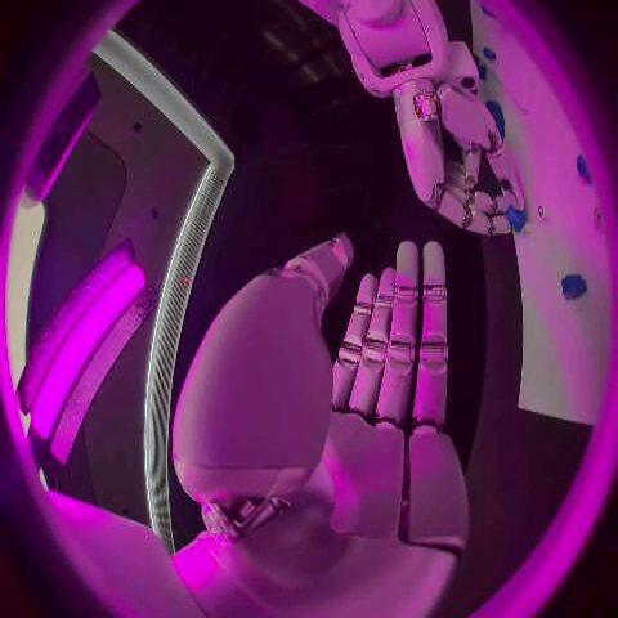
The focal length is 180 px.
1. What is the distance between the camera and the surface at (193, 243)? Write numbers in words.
one hundred five centimetres
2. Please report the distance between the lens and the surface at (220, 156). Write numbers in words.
one hundred twenty-eight centimetres
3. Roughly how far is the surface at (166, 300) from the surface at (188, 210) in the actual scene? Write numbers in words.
fifty-seven centimetres
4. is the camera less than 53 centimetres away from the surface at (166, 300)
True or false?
false
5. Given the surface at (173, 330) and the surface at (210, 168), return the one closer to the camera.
the surface at (173, 330)
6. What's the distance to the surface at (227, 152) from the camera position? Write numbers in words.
one hundred thirty-three centimetres
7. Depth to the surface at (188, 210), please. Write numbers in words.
one hundred four centimetres
